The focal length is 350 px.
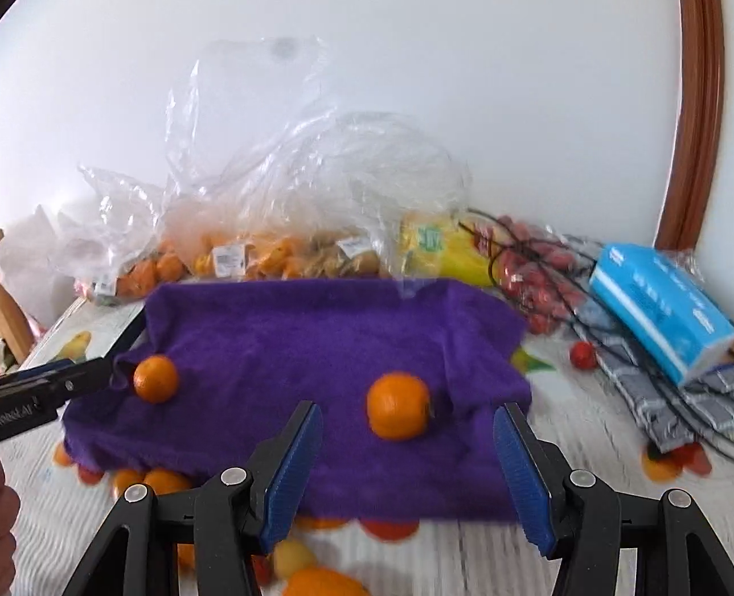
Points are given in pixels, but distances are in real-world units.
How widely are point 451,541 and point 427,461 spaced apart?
55 millimetres

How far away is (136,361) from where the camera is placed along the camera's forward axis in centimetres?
27.6

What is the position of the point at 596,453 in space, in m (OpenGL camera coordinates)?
(0.158, -0.108, -0.188)

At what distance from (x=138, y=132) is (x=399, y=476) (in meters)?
0.595

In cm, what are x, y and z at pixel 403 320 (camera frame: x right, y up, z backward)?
(3.4, -2.1, -32.3)

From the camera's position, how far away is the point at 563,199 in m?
0.441

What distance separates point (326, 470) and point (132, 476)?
0.137 m

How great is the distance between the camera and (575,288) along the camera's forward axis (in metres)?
0.313

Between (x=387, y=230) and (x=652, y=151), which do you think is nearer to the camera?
(x=387, y=230)

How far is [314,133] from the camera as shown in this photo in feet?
0.897

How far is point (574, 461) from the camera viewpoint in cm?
18.7

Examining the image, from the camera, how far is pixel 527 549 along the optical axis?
0.474ft

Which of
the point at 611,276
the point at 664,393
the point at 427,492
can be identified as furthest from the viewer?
the point at 611,276

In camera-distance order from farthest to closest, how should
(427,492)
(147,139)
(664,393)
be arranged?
(147,139) > (664,393) > (427,492)

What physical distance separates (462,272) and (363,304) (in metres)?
0.110

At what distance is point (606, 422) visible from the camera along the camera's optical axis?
0.207m

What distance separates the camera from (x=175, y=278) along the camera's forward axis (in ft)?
1.416

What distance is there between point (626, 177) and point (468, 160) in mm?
256

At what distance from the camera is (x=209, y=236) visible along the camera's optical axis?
0.389m

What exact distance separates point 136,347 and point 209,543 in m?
0.313

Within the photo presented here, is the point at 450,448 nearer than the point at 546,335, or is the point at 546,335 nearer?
the point at 450,448

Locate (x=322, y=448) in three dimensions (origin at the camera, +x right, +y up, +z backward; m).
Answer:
(-0.031, -0.098, -0.215)

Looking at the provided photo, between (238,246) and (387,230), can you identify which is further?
(238,246)
